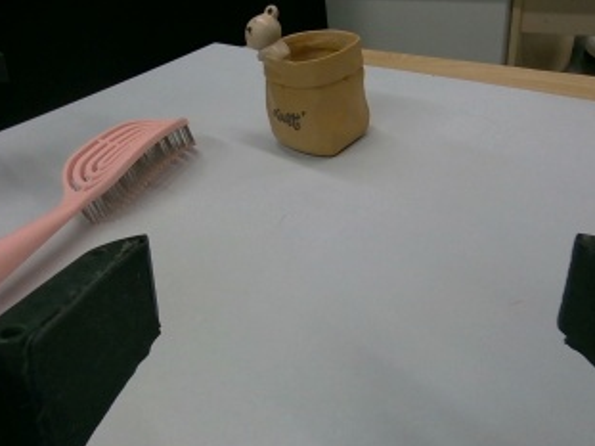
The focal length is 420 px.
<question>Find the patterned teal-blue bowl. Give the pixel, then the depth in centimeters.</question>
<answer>not visible</answer>
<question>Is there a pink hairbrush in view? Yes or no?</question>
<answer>yes</answer>
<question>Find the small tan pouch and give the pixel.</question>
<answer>(316, 89)</answer>
